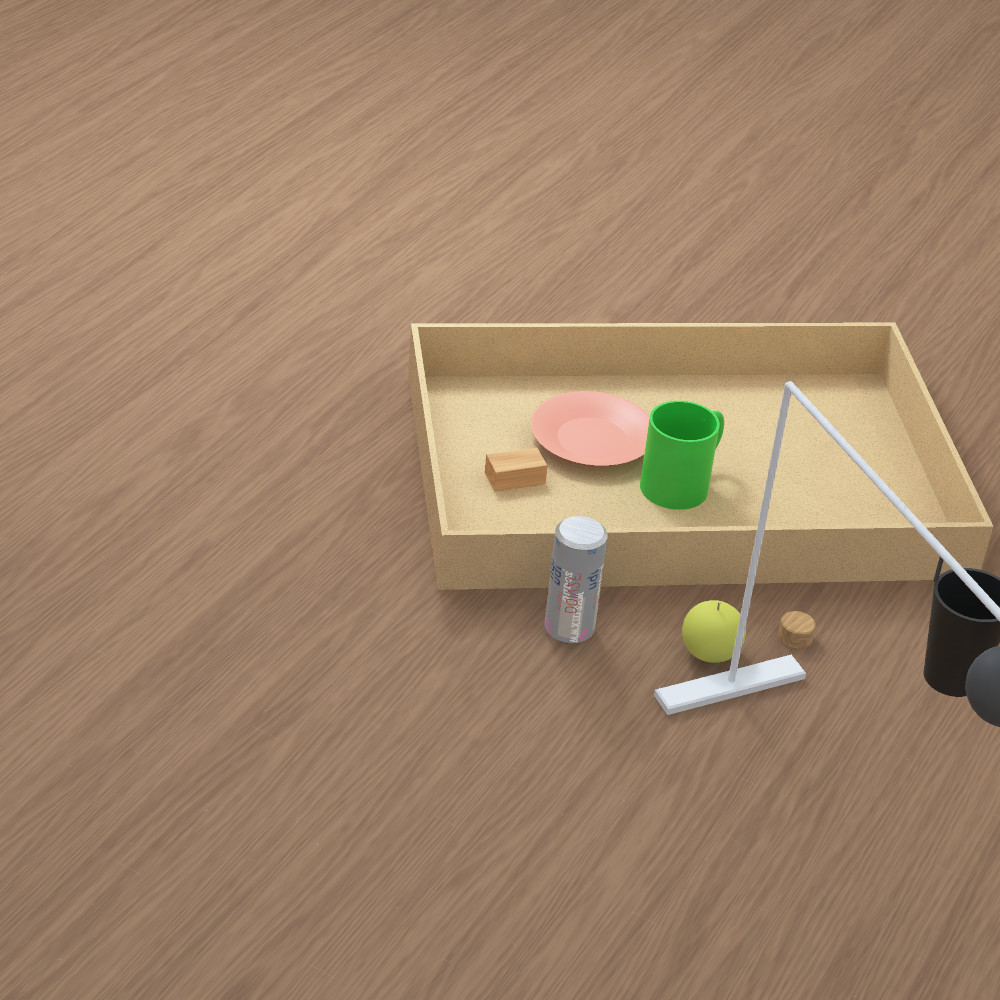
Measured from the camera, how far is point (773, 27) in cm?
334.3

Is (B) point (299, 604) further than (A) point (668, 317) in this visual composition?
No

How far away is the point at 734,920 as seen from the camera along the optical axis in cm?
183.8

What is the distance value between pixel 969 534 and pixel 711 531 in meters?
0.288

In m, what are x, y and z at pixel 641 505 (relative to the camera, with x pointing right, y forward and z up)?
(0.160, 2.305, -0.006)

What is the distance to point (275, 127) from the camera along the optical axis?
2.950m

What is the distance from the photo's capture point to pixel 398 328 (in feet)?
8.396

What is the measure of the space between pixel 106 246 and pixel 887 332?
1.011 metres

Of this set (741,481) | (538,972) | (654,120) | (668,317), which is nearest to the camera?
(538,972)

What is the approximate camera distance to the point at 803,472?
7.797 ft

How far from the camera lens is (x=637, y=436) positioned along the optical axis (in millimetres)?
2392

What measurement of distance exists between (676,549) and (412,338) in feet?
1.488

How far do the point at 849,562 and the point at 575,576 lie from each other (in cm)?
34.2

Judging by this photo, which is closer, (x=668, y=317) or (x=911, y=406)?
(x=911, y=406)

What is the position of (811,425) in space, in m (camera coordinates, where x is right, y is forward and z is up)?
(0.375, 2.453, 0.090)

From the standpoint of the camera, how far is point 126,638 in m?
2.073

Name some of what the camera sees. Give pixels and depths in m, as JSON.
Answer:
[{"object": "cup", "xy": [959, 629], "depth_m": 1.662}, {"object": "can", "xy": [575, 579], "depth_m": 2.057}]

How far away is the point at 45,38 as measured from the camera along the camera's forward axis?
10.238 feet
